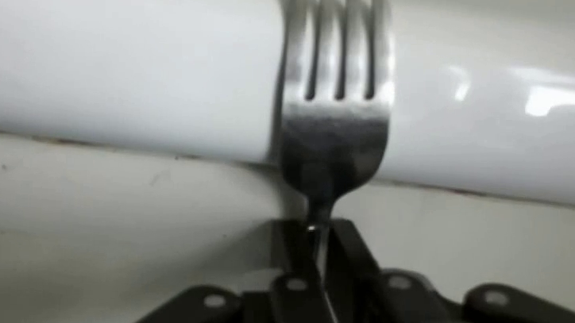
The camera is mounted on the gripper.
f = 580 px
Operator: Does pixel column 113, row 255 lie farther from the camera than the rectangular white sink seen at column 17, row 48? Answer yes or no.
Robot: Yes.
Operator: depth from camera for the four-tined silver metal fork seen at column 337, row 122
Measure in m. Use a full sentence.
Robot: The estimated depth of the four-tined silver metal fork seen at column 337, row 122 from the camera is 0.140 m.
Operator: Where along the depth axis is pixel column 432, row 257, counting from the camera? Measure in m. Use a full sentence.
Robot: Relative to the camera, pixel column 432, row 257 sits at a depth of 0.178 m.
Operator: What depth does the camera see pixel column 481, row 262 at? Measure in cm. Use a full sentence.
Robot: From where the picture was taken, pixel column 481, row 262 is about 18.0 cm away.
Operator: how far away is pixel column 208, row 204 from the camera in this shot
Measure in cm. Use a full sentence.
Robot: Relative to the camera, pixel column 208, row 204 sits at a depth of 16.3 cm.
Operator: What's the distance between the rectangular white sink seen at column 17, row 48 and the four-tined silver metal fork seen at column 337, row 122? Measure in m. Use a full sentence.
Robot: Taking depth into account, the rectangular white sink seen at column 17, row 48 and the four-tined silver metal fork seen at column 337, row 122 are 0.077 m apart.
